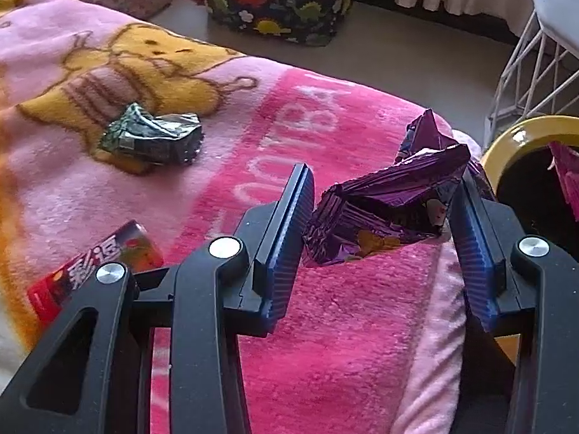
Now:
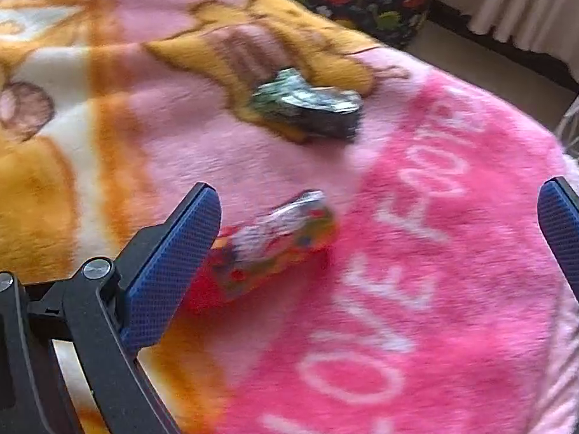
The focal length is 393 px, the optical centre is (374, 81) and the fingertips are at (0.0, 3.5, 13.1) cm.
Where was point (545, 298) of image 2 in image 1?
[398, 307]
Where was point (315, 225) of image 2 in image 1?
[133, 253]
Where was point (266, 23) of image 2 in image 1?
[119, 60]
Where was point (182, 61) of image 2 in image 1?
[45, 116]
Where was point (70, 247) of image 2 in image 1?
out of view
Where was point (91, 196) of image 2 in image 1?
out of view
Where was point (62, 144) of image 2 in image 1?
out of view
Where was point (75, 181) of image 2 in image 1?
out of view
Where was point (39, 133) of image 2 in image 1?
out of view
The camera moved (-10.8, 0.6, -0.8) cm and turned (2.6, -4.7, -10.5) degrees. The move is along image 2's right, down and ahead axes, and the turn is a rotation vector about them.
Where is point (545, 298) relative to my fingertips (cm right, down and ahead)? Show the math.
Same point in image 1: (398, 307)
Lens distortion: too large to triangulate
Depth by eye ~ 21.4 cm
Right of the camera ~ 11.4 cm
Down from the camera ~ 14.4 cm
Offset = (right, down, depth) - fingertips = (11.4, 14.4, 21.4) - (0.0, 3.5, 13.1) = (11.4, 10.9, 8.3) cm
Is that point where the fingertips would close? no
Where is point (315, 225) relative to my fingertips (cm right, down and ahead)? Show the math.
Same point in image 1: (133, 253)
Lens distortion: too large to triangulate
Depth by eye ~ 19.1 cm
Right of the camera ~ -3.0 cm
Down from the camera ~ 7.4 cm
Offset = (right, down, depth) - fingertips = (-3.0, 7.4, 19.1) - (0.0, 3.5, 13.1) = (-3.0, 3.9, 6.0) cm
Is that point where the fingertips would close? no
